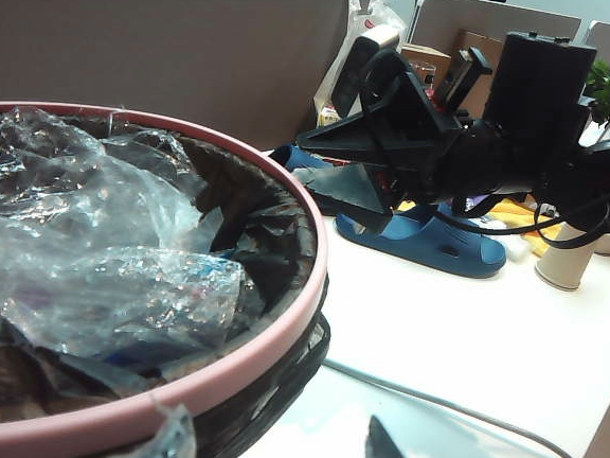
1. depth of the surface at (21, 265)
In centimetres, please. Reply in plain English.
Depth: 18.4 cm.
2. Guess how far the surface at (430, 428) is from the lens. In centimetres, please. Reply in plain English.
Roughly 48.5 cm.
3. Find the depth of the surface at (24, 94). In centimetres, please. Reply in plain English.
The camera is 59.5 cm from the surface at (24, 94).
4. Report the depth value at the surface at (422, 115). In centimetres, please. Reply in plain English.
29.9 cm.
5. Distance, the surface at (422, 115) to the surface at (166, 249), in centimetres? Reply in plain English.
It's about 17.7 cm.
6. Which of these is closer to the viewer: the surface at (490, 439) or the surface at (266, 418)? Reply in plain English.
That would be the surface at (266, 418).
